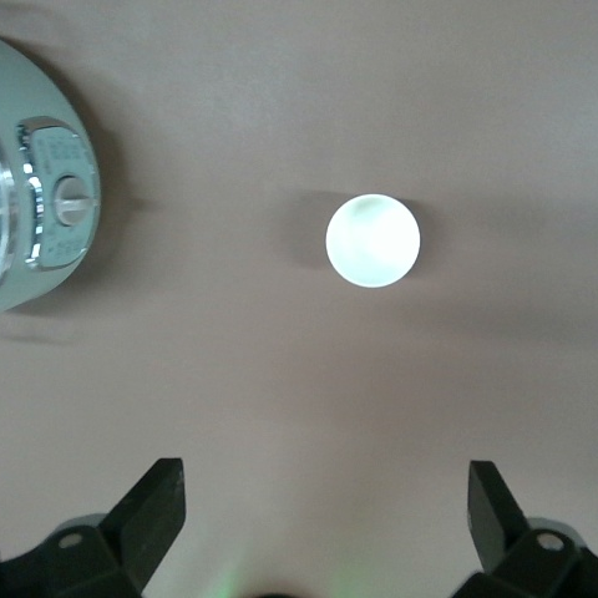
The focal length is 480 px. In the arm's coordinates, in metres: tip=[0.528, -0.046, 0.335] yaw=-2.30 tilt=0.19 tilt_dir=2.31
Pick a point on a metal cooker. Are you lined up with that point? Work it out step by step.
Metal cooker: at (30, 236)
Where the gripper would land: (352, 272)
Offset right in the picture ~ -0.238 m
Offset up in the picture ~ 0.061 m
Picture right, in the arm's axes = (cos(yaw), sin(yaw)) = (cos(-2.30), sin(-2.30)) = (-0.666, -0.746)
Picture up, in the arm's axes = (-sin(yaw), cos(yaw)) = (0.746, -0.666)
Move = offset right * picture right + offset up * picture up = -0.238 * (-0.666, -0.746) + 0.061 * (0.746, -0.666) = (0.204, 0.137) m
Target = tip + move = (0.528, -0.046) + (0.204, 0.137) = (0.732, 0.091) m
Distance to move = sqrt(0.204**2 + 0.137**2) = 0.246 m
Lined up (within 0.02 m)? 0.246 >= 0.02, so no
